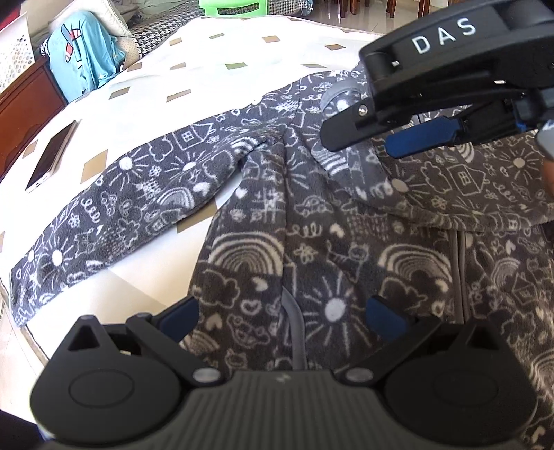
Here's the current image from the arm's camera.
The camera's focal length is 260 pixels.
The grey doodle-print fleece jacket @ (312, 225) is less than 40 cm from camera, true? yep
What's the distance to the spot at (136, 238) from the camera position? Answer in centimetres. Looks like 20.3 cm.
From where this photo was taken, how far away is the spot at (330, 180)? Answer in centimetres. Roughly 22.1 cm from the viewpoint.
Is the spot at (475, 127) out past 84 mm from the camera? yep
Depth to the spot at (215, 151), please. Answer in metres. Close to 0.233 m.
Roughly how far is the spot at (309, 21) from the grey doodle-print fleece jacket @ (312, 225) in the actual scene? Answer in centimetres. 78.1 cm or so.
